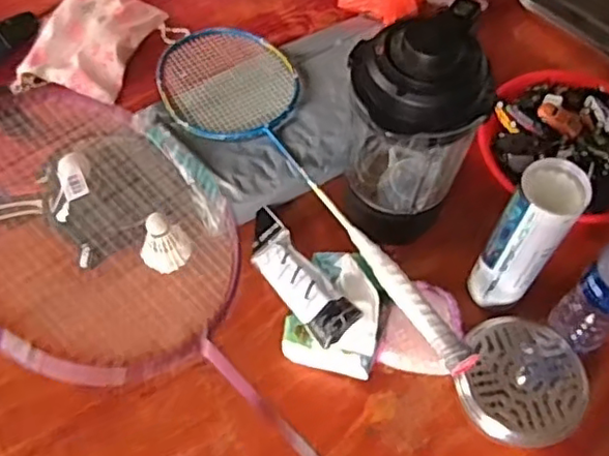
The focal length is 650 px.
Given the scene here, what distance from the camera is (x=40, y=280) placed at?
2.585ft

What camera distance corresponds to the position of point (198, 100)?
3.051 feet

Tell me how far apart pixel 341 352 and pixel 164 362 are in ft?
1.043

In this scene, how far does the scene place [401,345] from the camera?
0.744m

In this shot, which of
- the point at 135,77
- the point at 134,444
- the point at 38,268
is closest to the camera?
the point at 134,444

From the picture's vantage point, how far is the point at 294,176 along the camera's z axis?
84.3cm

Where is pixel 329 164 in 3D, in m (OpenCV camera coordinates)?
(0.034, -0.084, 0.863)

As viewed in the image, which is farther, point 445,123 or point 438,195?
point 438,195

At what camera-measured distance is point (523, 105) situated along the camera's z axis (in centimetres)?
92.5

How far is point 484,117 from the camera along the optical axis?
65.4 centimetres

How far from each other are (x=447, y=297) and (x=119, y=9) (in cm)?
66.2

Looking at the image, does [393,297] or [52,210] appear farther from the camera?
[52,210]

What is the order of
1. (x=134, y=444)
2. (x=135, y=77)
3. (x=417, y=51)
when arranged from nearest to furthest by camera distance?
(x=417, y=51), (x=134, y=444), (x=135, y=77)

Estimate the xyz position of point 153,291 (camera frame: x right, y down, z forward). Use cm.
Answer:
(-18.5, 7.8, 79.5)

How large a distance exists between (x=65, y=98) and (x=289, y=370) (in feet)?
1.346

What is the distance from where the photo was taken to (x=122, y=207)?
32.46 inches

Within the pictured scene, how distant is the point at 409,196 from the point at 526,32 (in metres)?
0.436

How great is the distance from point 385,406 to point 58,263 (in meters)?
0.435

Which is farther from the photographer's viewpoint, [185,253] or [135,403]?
[185,253]

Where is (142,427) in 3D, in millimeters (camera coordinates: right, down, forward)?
(-183, 226, 730)

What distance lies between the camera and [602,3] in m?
1.066

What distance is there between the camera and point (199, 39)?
100.0 cm

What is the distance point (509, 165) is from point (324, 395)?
1.303 ft
